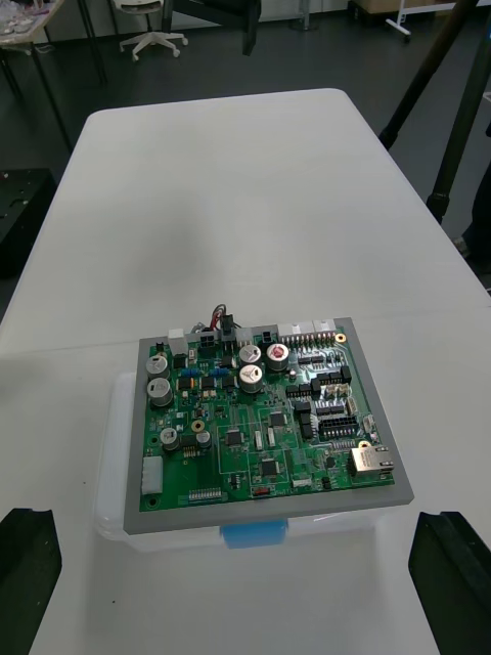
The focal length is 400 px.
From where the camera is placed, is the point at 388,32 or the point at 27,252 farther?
the point at 388,32

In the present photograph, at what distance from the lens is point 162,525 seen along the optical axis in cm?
25.9

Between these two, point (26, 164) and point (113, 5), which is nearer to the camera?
point (26, 164)

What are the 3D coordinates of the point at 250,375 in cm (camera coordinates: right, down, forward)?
(0.8, 3.6, 31.0)

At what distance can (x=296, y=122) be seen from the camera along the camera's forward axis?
3.283ft

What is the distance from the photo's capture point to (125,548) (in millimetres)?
383

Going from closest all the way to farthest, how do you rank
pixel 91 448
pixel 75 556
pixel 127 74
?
pixel 75 556 → pixel 91 448 → pixel 127 74

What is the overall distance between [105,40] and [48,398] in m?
5.357

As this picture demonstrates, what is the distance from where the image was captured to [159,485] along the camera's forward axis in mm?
269

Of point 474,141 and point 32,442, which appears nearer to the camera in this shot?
point 32,442

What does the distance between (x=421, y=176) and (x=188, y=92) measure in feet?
6.843

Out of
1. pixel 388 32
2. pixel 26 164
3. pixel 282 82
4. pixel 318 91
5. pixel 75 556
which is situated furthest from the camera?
pixel 388 32

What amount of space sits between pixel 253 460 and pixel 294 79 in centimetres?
388.7

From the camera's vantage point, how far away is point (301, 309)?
0.574 meters

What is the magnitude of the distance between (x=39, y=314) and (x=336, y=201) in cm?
55.1

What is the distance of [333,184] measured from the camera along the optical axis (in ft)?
2.608

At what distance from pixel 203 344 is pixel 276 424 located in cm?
9.1

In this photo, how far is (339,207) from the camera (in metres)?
0.742

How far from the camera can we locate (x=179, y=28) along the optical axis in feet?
14.453

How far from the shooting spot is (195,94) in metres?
3.294

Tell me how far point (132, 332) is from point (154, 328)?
0.032 m

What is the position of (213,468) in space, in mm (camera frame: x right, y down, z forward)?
(-19, 98, 281)

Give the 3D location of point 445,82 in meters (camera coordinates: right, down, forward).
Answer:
(1.699, -2.036, 3.285)
